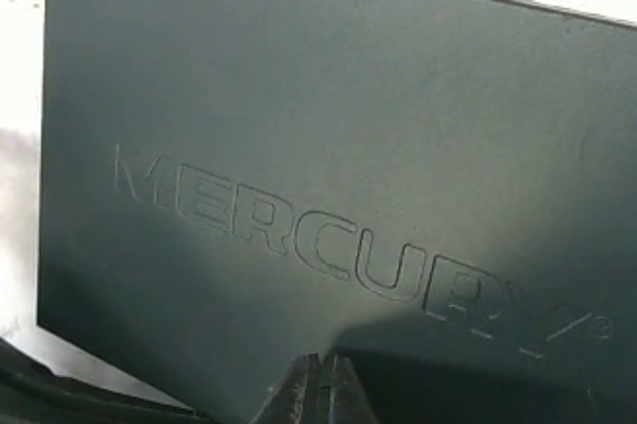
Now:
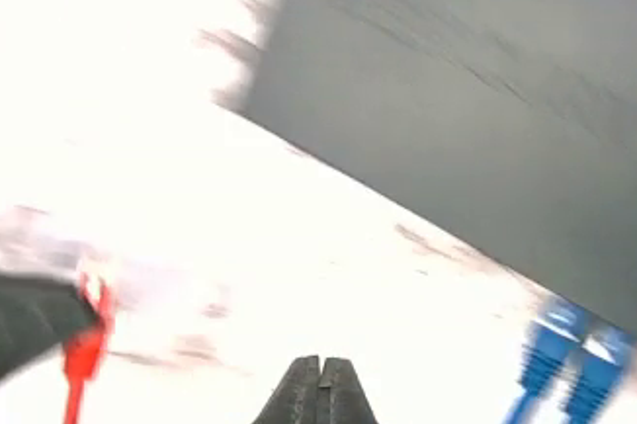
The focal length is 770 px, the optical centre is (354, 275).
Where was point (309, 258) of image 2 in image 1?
hidden
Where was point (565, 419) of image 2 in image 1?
out of view
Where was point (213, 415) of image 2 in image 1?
out of view
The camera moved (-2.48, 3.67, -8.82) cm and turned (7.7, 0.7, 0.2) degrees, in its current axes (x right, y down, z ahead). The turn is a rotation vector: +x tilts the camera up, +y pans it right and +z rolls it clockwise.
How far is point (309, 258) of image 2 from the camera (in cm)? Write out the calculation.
Match in image 1: hidden, so can't triangulate
Depth by eye ≈ 28.4 cm
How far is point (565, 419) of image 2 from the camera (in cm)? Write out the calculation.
Match in image 1: out of view, so can't triangulate
Depth by eye ≈ 24.4 cm
